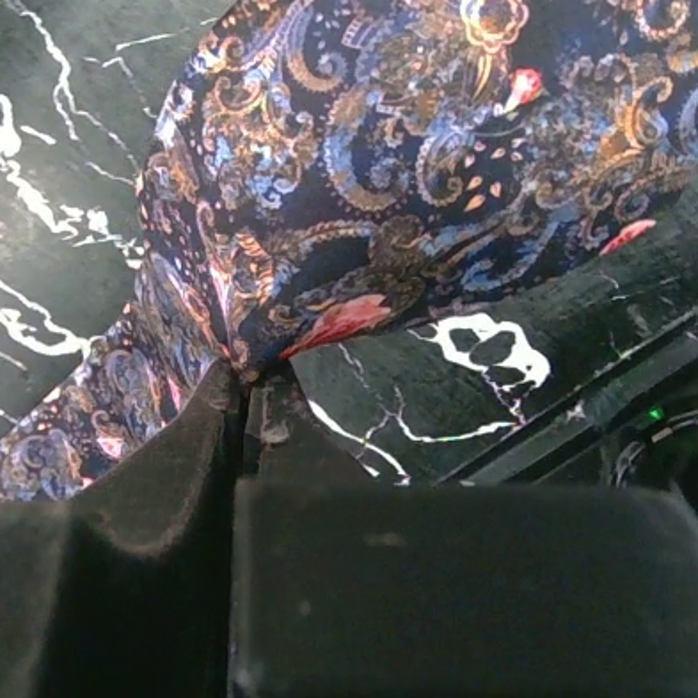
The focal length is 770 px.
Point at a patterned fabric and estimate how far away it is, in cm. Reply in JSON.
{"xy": [443, 105], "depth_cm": 11.2}
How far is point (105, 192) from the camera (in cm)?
25.8
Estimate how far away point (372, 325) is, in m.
0.133
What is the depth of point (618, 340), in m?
0.253
